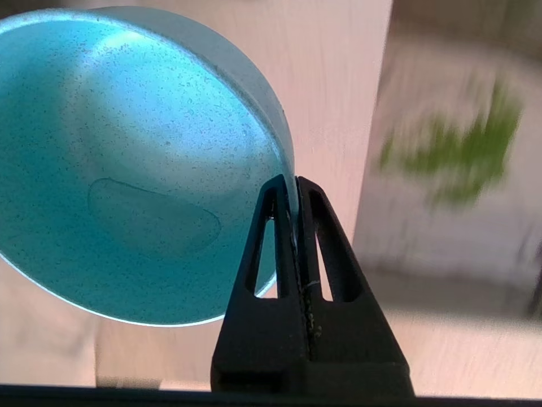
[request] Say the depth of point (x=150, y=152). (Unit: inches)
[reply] Approximately 6.4 inches.
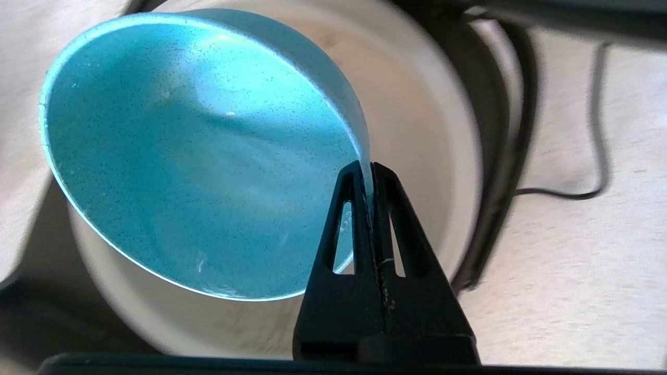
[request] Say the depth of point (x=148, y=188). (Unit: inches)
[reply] Approximately 6.2 inches.
